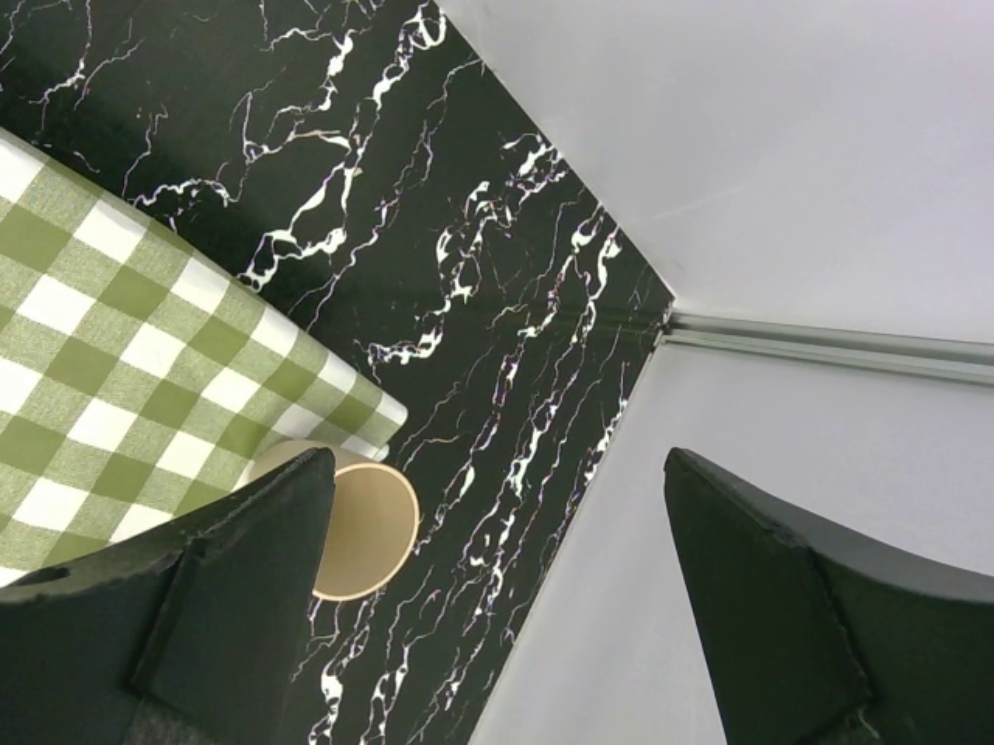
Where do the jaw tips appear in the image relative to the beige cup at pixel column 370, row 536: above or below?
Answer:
The jaw tips appear above the beige cup at pixel column 370, row 536 in the image.
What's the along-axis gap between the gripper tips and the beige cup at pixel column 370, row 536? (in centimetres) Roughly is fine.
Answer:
About 8 cm, forward only.
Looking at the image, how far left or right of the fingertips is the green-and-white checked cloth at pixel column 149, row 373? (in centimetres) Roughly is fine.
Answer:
20 cm to the left or so.
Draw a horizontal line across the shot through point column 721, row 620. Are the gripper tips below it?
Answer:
No.
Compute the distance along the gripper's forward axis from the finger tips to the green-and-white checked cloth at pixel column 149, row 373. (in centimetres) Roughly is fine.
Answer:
I'd say 14 cm.
